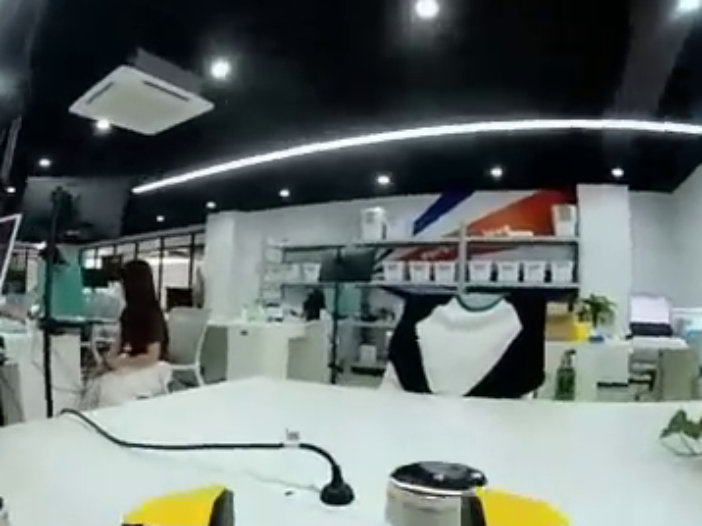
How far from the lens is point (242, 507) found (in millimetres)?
355

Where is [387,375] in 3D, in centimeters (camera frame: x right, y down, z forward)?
(10.3, 31.8, 114.0)

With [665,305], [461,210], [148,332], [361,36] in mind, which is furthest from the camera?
[461,210]

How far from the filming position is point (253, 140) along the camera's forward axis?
446.1cm

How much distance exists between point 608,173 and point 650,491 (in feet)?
16.85

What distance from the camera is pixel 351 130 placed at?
14.254 ft

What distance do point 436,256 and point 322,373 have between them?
2.13 m

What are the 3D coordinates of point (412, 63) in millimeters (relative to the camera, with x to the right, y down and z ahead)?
(503, -1652, 3114)

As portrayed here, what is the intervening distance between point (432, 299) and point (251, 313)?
318.4cm

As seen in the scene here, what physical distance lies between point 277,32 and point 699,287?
4667 millimetres

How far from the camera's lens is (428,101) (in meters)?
3.71

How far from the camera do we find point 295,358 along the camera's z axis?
12.529ft

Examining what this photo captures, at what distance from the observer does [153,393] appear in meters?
1.98

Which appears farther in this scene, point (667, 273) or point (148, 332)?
point (667, 273)

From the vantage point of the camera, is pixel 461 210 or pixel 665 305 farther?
pixel 461 210

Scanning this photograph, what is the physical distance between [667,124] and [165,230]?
6.41 metres

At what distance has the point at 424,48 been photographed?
2882 mm

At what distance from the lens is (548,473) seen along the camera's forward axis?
43.2 cm

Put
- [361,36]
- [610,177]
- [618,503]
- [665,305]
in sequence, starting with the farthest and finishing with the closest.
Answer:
[610,177] > [361,36] > [665,305] > [618,503]

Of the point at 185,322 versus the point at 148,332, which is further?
the point at 185,322

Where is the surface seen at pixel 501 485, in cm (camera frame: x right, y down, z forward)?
(17.8, 25.7, 41.1)

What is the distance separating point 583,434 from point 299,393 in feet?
2.05

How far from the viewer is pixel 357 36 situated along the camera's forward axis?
9.073ft
